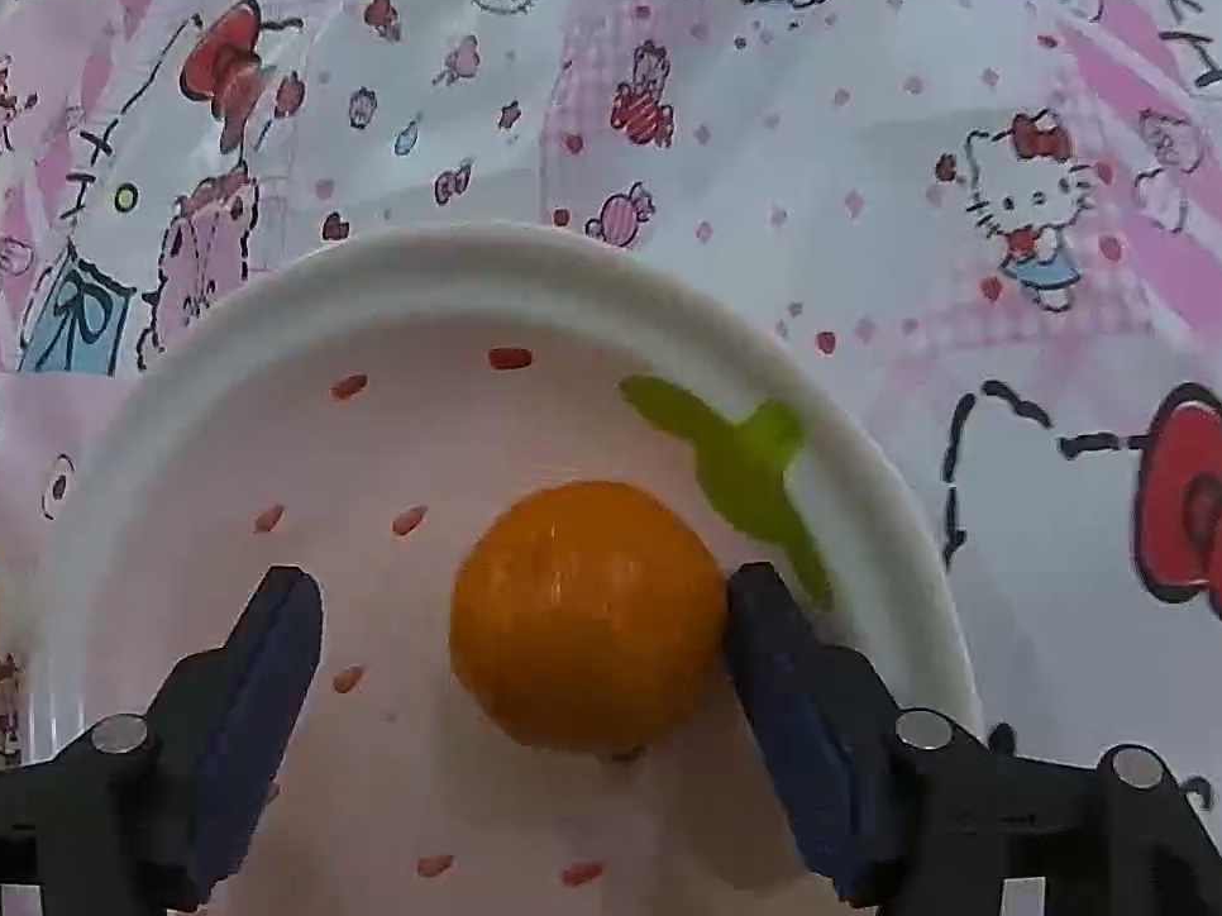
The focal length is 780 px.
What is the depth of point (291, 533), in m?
0.168
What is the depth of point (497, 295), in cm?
14.5
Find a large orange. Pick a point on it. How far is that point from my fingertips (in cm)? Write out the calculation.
Where the fingertips would meet: at (527, 598), depth ≈ 12.9 cm
Large orange: at (590, 604), depth ≈ 10.7 cm
Ahead = object depth − fingertip depth = 10.7 − 12.9 = -2.2 cm
Right of the fingertips ≈ 0.9 cm
Down from the fingertips ≈ -0.5 cm
Distance = √(ahead² + right² + down²) = √((-2.2)² + 0.9² + (-0.5)²) = 2.4 cm
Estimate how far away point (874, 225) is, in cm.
12.8
